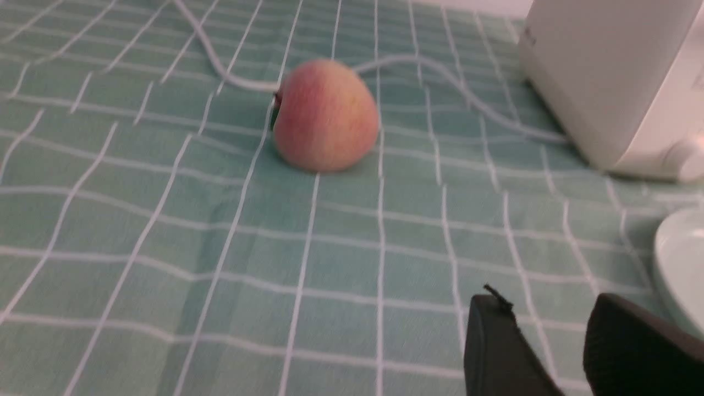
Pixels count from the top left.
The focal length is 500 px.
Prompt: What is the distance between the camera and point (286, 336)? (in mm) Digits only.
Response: 249

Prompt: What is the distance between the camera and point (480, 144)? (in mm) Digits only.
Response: 427

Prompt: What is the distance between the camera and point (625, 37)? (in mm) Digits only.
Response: 382

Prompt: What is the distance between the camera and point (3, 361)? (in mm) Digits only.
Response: 211

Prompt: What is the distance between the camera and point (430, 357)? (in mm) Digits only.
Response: 256

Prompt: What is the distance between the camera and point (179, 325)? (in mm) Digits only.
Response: 242

